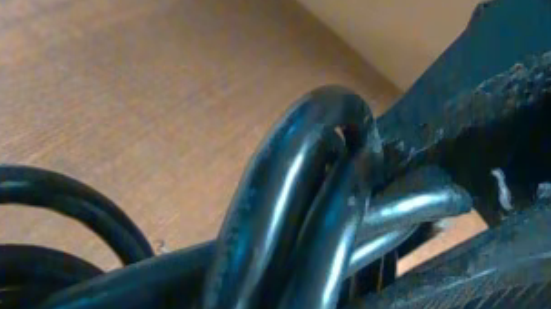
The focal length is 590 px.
The depth of the spot at pixel <264, 242> is 3.2 inches.
The depth of the spot at pixel <380, 284> is 4.7 inches.
The depth of the spot at pixel <408, 80> is 36.4 inches.
The depth of the spot at pixel <317, 233> is 3.4 inches.
